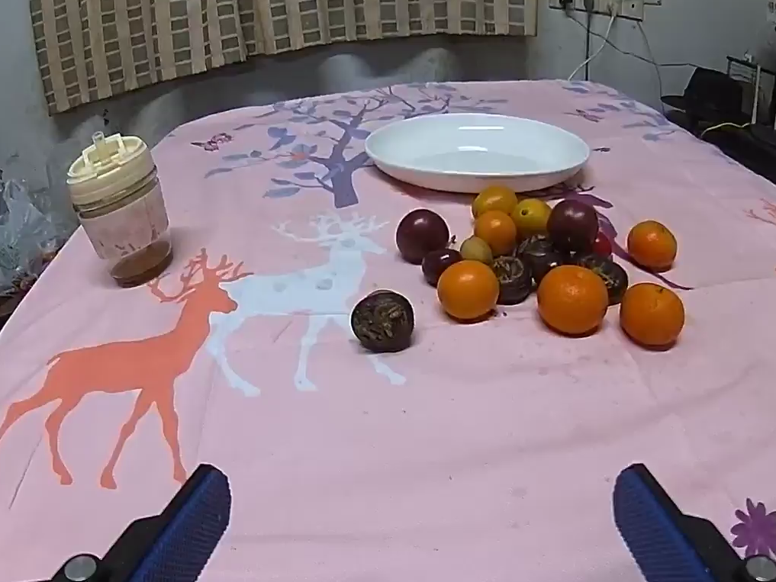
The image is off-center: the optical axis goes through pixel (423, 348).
so where's the jar relative to the camera? x, y, z please, in inches, axes x forward, y right, z down.
=> 11.9, -9.6, -4.9
